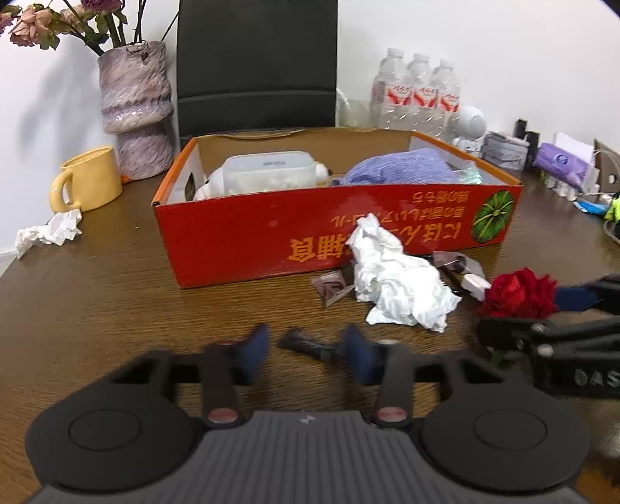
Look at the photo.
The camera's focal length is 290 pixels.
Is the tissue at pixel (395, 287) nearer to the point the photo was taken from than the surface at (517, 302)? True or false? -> false
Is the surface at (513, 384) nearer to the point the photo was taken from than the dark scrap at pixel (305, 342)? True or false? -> true
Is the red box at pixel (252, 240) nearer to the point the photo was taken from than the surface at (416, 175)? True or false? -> true
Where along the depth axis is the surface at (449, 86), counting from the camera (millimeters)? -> roughly 484 millimeters
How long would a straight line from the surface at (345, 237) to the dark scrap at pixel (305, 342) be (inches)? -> roughly 3.4 inches
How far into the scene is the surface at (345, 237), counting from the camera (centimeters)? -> roughly 21.3 centimeters
